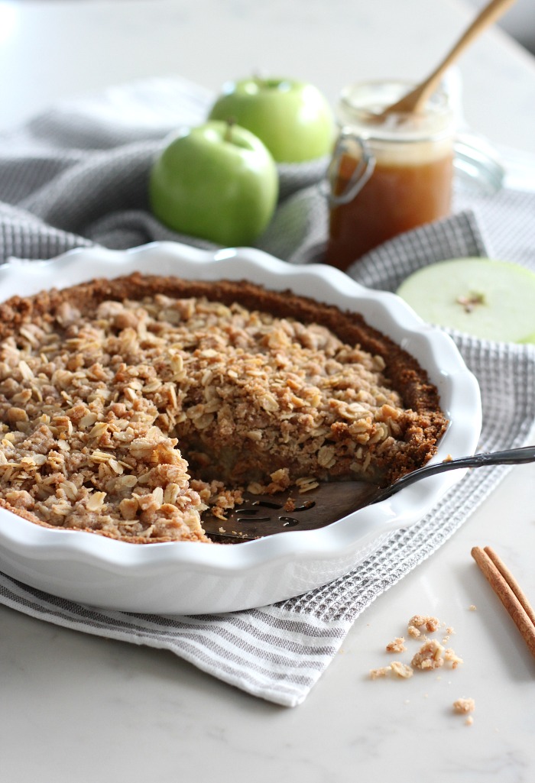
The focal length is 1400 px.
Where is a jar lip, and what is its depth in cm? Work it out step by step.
Pixel: (395, 124)
Edge pixels: (338, 104), (452, 121)
Apparent span = sqrt((452 - 338)**2 + (121 - 104)**2) = 115 px
Real span ~ 6.7 cm
Distance from the camera = focal length * real span / apparent span = 1400 * 6.7 / 115 = 81.6 cm
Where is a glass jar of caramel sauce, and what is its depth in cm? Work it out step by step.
Pixel: (387, 169)
Edge pixels: (345, 270), (410, 85)
Apparent span = sqrt((410 - 345)**2 + (270 - 85)**2) = 196 px
Real span ~ 11.5 cm
Distance from the camera = focal length * real span / apparent span = 1400 * 11.5 / 196 = 82.1 cm
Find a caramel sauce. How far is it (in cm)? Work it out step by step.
Pixel: (386, 205)
Edge pixels: (326, 247), (452, 163)
Apparent span = sqrt((452 - 326)**2 + (247 - 163)**2) = 151 px
Real span ~ 8.9 cm
Distance from the camera = focal length * real span / apparent span = 1400 * 8.9 / 151 = 82.5 cm
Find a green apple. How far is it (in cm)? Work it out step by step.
Pixel: (215, 184)
Edge pixels: (152, 168), (276, 199)
Apparent span = sqrt((276 - 152)**2 + (199 - 168)**2) = 128 px
Real span ~ 7.7 cm
Distance from the camera = focal length * real span / apparent span = 1400 * 7.7 / 128 = 84.2 cm
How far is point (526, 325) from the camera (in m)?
0.78
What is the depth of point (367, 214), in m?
0.83
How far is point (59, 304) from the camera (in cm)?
74.5
